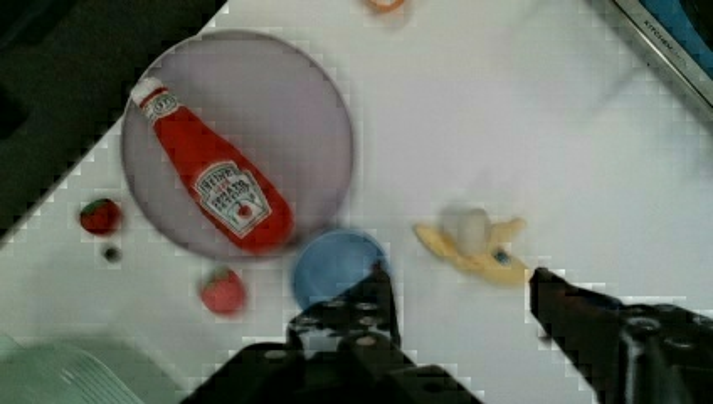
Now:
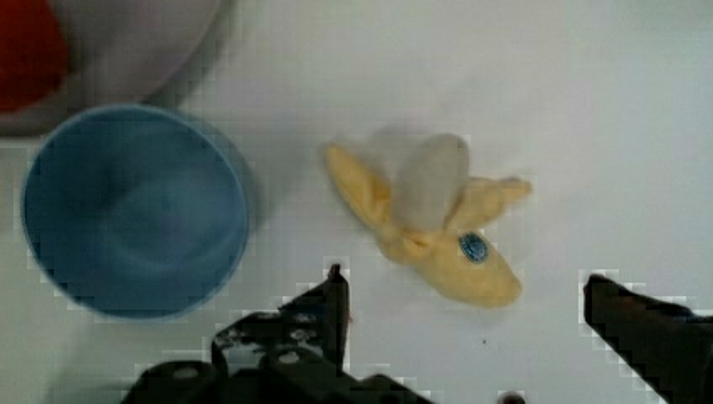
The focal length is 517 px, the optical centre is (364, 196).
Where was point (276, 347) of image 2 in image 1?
on the gripper
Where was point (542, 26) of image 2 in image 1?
[343, 20]
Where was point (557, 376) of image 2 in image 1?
[387, 195]
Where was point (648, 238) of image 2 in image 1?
[417, 119]
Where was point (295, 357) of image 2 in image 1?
on the gripper
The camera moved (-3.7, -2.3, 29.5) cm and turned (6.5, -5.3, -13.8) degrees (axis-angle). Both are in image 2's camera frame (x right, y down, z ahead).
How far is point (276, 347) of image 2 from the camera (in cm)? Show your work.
In image 1: it moves with the camera, so can't triangulate
Estimated depth ≈ 10.7 cm
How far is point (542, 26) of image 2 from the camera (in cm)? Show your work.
In image 1: (343, 20)
Lens distortion: small
With the camera's turn undone = (343, 20) rotated by (-6.5, 5.3, 13.8) degrees = (425, 88)
Shift in x = 425 - 542 = -117 px
Pixels from centre = 425 - 364 = 61 px
Depth = (focal length × move right - pixels from centre × move ahead) / shift = (517 × (-3.7) - 61 × 29.5) / (-117) = (-1912.9 - 1799.5) / (-117) = -3712.4 / (-117) = 31.7 cm
